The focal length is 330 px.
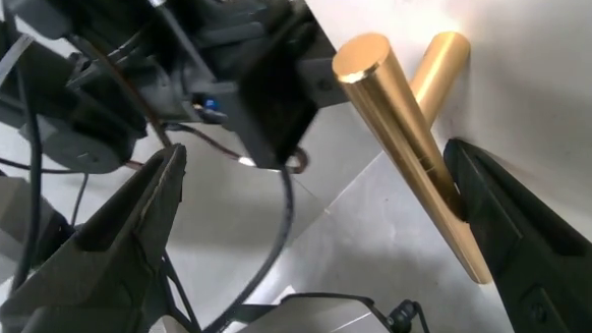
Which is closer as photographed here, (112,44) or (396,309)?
(112,44)

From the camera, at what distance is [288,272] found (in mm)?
954

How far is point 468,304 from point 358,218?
1.011 ft

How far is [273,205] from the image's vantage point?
0.81m

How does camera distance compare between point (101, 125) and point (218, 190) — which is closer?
point (101, 125)

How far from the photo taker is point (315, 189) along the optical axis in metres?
0.82

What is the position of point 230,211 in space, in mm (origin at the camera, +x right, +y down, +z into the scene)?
(-151, 104, 773)

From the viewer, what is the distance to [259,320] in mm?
722

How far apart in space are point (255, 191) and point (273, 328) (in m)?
0.29

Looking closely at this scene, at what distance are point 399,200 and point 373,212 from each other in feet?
0.23

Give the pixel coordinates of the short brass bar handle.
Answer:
(399,143)

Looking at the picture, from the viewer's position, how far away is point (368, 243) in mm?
818

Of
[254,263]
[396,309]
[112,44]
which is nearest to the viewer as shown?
[112,44]

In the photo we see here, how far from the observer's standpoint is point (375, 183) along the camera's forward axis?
86.4 centimetres

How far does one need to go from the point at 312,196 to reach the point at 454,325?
1.300 feet

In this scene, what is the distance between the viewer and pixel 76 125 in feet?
0.71

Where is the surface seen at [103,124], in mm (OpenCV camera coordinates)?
(-131, -28, 225)

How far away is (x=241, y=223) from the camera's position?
0.81 meters
